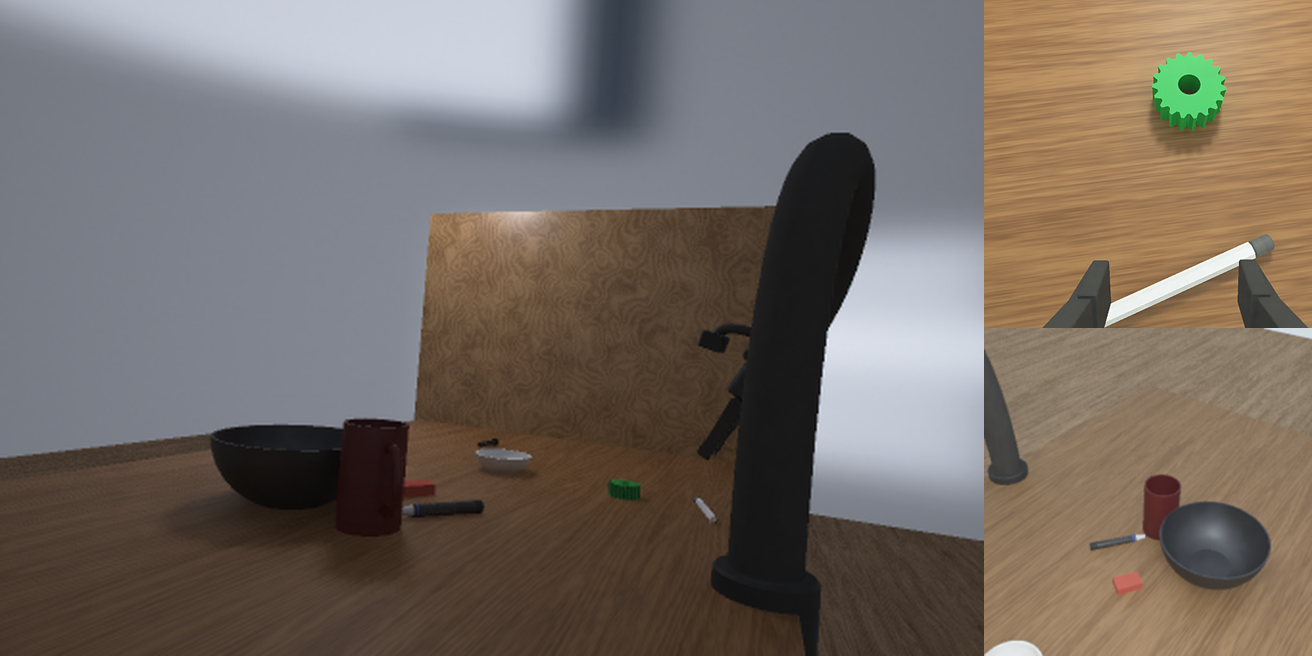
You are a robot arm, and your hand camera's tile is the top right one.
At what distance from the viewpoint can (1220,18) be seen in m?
0.26

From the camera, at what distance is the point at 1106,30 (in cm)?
25.9

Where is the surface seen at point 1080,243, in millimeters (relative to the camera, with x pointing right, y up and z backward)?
(-39, -47, -217)

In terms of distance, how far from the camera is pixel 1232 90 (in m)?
0.24

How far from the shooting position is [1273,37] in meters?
0.25

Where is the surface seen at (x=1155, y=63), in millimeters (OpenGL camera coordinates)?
(5, 69, -249)

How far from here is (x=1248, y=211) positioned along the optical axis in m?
0.22

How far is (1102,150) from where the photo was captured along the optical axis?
0.23 metres

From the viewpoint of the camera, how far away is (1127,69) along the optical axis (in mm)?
249

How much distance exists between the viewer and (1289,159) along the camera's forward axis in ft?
0.74

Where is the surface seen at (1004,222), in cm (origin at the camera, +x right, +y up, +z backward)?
(-8.5, -3.5, -22.2)

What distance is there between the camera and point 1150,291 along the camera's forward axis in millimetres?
198
